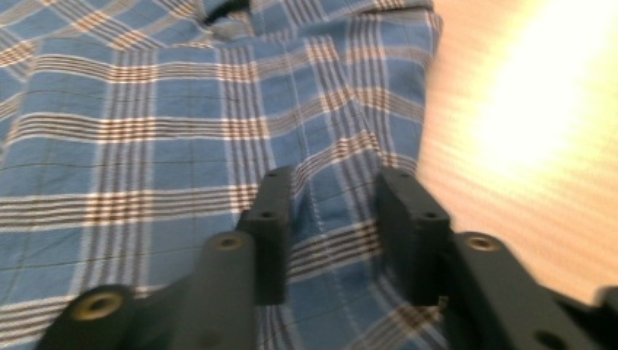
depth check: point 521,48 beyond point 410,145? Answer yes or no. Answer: yes
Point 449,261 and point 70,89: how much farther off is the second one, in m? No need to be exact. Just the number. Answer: 0.08
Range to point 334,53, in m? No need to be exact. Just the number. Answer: 0.17
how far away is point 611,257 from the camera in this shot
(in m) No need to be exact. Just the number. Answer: 0.12
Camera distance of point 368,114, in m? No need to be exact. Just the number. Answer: 0.14
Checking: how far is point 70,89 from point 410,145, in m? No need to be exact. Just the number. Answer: 0.16
